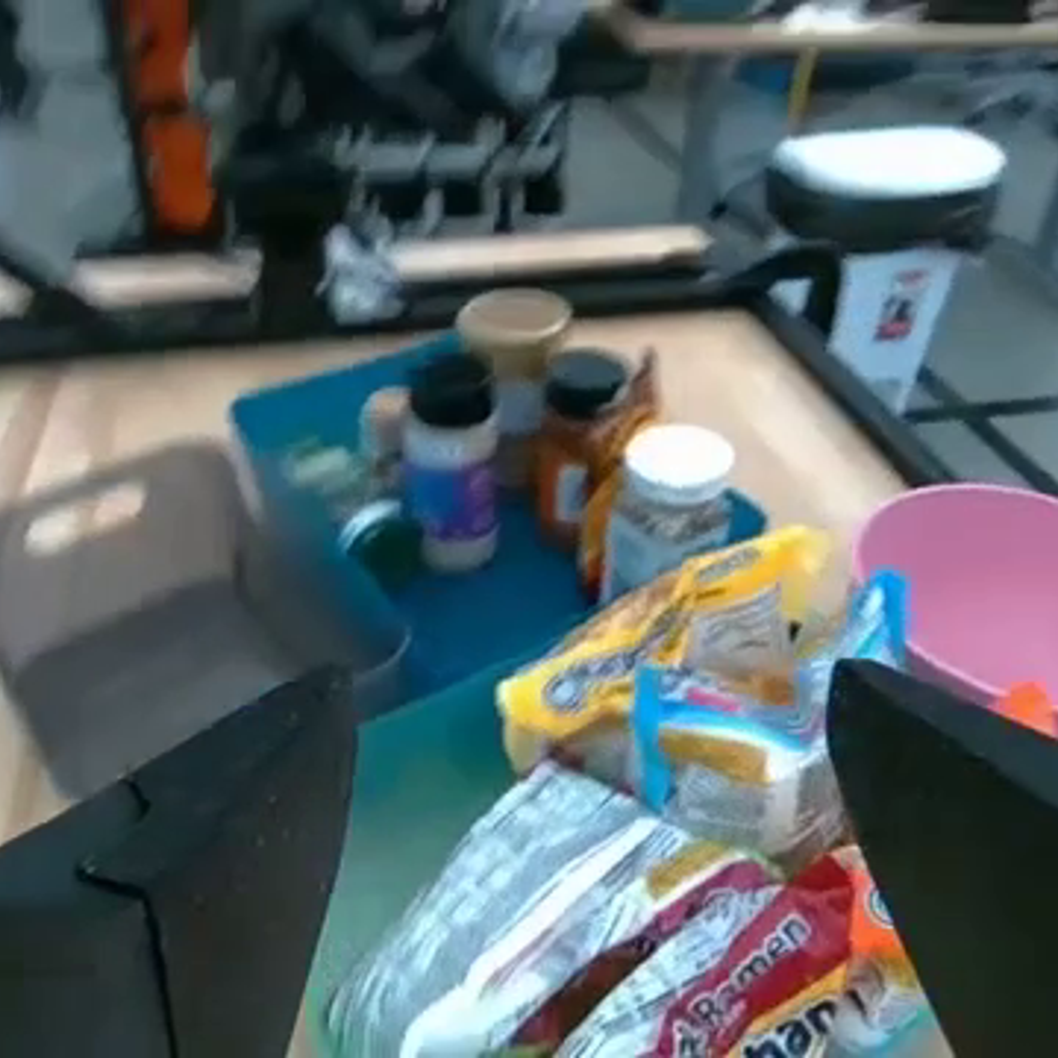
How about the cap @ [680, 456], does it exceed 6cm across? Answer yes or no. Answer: no
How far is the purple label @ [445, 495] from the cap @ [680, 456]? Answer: About 12.7cm apart.
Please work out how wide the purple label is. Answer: Somewhere near 4.6cm.
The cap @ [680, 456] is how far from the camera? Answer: It's roughly 41.7cm from the lens.
